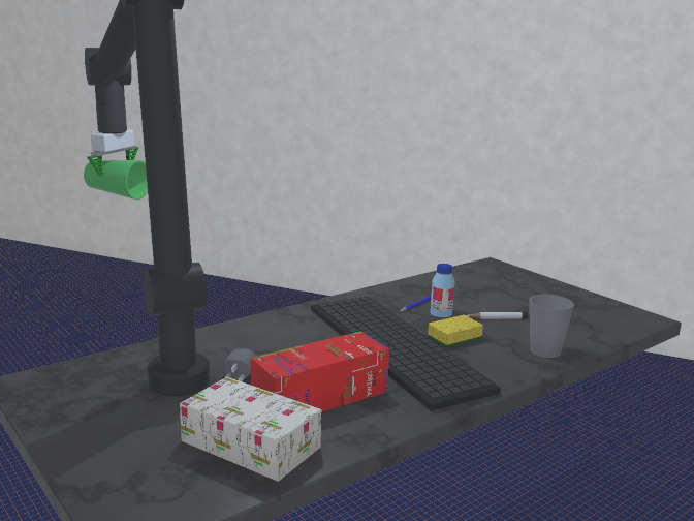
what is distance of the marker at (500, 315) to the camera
1.41 m
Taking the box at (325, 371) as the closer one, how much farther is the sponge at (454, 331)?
0.24 m
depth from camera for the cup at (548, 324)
1.23 m
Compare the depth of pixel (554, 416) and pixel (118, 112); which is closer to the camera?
pixel (118, 112)
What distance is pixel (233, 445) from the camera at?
0.92 m
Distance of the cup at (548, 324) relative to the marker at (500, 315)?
0.19 m
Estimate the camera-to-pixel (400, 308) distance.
1.46 m
